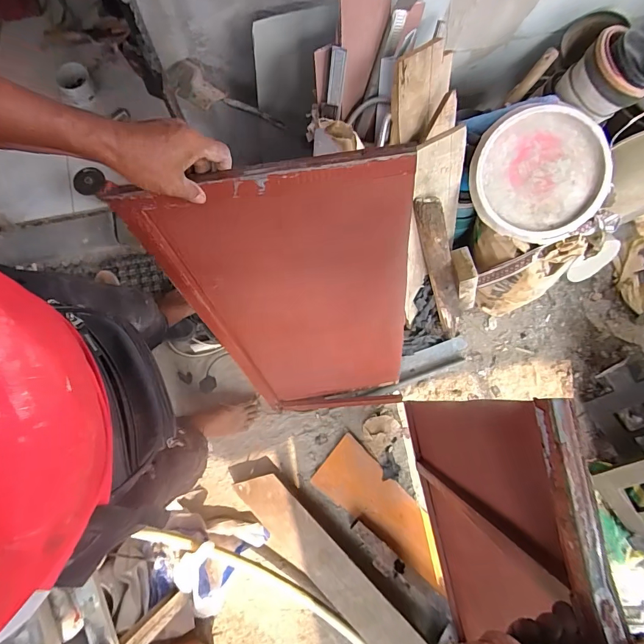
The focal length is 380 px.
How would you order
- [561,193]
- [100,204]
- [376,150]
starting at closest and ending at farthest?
[376,150] → [561,193] → [100,204]

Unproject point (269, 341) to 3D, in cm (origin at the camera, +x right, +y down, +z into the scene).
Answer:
(-12.7, 4.8, 92.5)

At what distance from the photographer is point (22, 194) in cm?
136.9

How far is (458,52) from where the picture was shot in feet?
3.612

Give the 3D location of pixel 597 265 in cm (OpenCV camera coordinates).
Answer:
(99.0, -20.3, 138.4)

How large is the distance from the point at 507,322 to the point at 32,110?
1396 millimetres

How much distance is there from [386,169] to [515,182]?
65.0 cm

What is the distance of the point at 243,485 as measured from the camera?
117.3 centimetres

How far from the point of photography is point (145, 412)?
0.470 meters

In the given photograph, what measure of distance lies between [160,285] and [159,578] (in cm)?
88.3

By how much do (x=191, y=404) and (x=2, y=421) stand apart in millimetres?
1051

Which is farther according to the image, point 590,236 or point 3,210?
point 3,210

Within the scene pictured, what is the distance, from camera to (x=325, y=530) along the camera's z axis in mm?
1186

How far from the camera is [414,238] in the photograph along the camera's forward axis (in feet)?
3.395

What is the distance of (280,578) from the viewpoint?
1.137 m

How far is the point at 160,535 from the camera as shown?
1.080 metres

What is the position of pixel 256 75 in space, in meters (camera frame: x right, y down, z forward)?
(-0.151, -0.568, 0.886)

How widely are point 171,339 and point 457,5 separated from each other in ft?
4.017

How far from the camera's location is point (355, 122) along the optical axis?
0.906 metres

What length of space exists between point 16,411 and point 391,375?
41.46 inches

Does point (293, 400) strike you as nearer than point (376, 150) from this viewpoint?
No

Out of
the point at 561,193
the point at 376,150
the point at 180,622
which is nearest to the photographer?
the point at 376,150

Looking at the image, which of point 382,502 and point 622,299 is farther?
point 622,299
